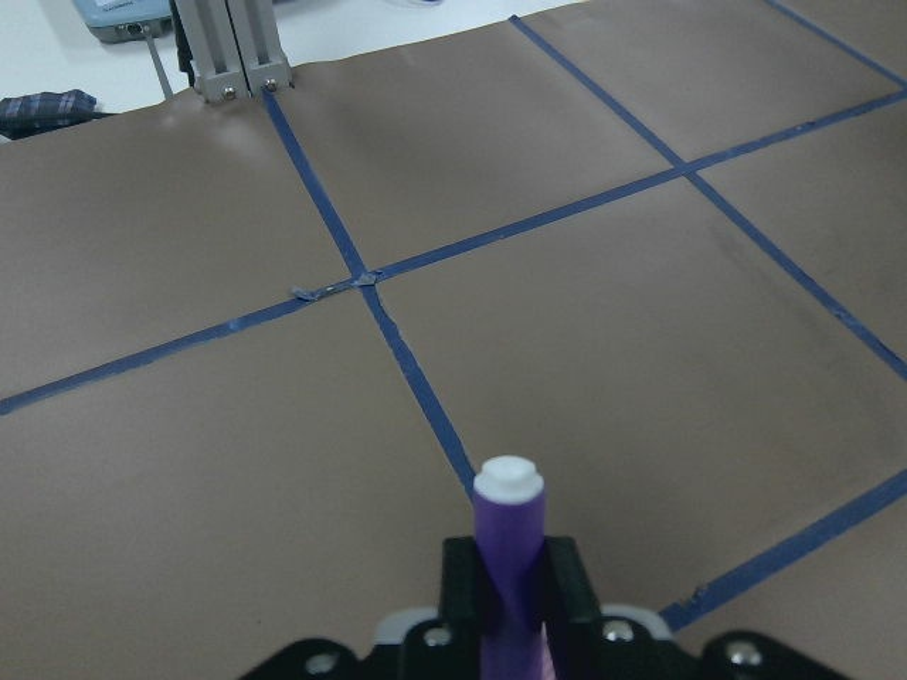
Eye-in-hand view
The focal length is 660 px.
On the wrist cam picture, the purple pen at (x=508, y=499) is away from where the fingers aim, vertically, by 27 millimetres up.
